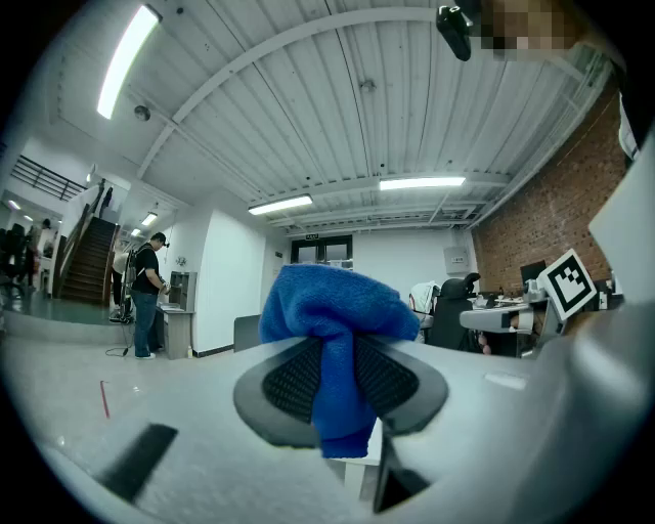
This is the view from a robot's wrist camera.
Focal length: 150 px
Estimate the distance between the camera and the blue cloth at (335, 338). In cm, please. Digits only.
9
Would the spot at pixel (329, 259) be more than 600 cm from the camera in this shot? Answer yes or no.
no
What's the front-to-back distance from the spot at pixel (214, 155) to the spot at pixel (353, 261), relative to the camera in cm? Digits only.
253
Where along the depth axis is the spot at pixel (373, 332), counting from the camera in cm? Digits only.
9
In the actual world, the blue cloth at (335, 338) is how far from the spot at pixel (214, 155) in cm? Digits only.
247
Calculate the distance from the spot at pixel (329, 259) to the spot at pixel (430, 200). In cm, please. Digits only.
286
